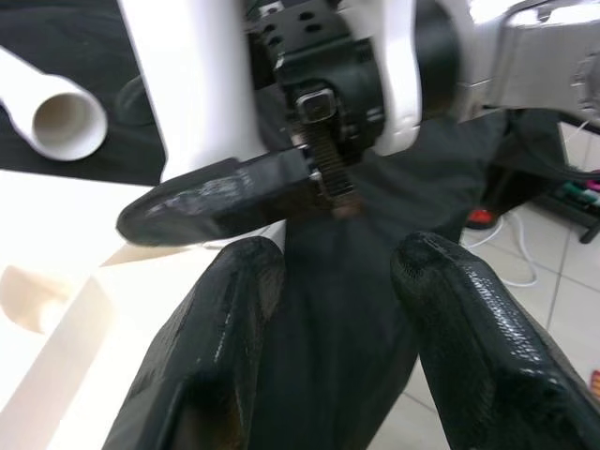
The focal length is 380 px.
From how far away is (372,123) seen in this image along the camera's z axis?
0.121 metres

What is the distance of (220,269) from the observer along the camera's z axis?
84 millimetres

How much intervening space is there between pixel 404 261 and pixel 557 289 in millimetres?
1089

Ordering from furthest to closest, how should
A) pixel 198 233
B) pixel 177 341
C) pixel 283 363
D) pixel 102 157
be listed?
pixel 102 157, pixel 283 363, pixel 198 233, pixel 177 341

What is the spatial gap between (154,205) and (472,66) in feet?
0.379

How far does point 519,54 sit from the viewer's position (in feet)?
0.414

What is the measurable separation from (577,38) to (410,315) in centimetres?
10.3

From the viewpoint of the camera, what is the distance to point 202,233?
0.386 feet

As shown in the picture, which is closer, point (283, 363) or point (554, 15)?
point (554, 15)

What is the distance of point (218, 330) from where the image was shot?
0.061 meters

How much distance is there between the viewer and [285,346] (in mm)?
167

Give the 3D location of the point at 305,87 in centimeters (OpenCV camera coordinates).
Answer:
(0.0, -4.0, 11.5)

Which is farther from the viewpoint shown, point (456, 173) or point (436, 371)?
point (456, 173)

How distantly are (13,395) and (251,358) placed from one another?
0.108 metres

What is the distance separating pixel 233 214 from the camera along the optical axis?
0.368ft

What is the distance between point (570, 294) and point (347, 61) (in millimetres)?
1100

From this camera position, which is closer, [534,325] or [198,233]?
[534,325]

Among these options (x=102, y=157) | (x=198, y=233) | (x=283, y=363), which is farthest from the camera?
(x=102, y=157)

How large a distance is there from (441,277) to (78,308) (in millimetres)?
143

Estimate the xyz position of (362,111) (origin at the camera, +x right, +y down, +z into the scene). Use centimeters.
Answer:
(1.8, -3.4, 11.8)

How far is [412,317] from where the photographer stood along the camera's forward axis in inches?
3.51

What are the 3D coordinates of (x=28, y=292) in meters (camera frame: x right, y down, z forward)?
(-0.122, 0.033, 0.165)

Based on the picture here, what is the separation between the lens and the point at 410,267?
0.088m
